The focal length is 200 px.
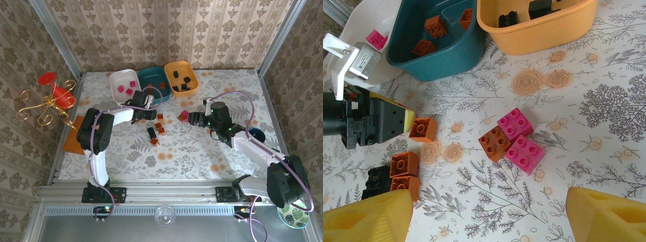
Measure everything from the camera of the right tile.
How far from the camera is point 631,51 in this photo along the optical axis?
243 millimetres

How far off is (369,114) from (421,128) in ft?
0.23

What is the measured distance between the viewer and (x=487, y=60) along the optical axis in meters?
0.33

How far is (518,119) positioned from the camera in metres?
0.24

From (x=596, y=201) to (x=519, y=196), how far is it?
0.16 m

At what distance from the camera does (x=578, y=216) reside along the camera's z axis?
0.08 metres

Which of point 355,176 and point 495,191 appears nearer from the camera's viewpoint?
point 495,191

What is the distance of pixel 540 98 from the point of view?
0.867ft

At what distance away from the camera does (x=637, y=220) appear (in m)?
0.07

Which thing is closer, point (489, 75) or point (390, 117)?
point (390, 117)

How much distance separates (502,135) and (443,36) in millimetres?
267

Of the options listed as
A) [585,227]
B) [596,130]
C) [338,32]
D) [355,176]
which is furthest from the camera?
[338,32]

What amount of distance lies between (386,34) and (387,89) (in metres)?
0.18

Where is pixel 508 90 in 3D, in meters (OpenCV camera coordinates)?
(0.035, -0.044, 0.289)

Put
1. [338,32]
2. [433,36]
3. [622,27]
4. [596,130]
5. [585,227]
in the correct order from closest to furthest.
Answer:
[585,227], [596,130], [622,27], [433,36], [338,32]

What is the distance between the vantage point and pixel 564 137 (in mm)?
231

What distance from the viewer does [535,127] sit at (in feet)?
0.82

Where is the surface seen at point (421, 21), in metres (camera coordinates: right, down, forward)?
(-0.136, -0.213, 0.429)

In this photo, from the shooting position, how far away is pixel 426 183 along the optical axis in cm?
27.6

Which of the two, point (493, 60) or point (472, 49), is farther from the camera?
point (493, 60)

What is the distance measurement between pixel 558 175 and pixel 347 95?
10.76 inches

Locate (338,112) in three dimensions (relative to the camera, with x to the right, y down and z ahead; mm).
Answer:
(-180, -10, 248)

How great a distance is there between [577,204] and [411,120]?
266 millimetres
